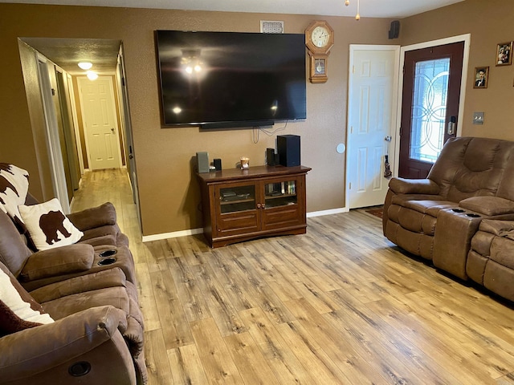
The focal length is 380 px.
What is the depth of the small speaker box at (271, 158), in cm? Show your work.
Opposite edges: (271, 147), (271, 166)
True size: about 21.7 cm
Size in pixels = 166 - 147 = 19 px
Depth = focal length * true size / size in pixels = 380 * 21.7 / 19 = 434.0 cm
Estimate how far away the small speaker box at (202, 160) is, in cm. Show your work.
Opposite edges: (201, 151), (203, 173)
True size: about 23.5 cm
Size in pixels = sqrt((203 - 201)^2 + (173 - 151)^2) = 22 px
Depth = focal length * true size / size in pixels = 380 * 23.5 / 22 = 405.9 cm
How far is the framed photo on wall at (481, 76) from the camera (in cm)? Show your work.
Opposite edges: (482, 66), (480, 88)
True size: about 22.2 cm
Size in pixels = sqrt((482 - 480)^2 + (88 - 66)^2) = 22 px
Depth = focal length * true size / size in pixels = 380 * 22.2 / 22 = 383.5 cm
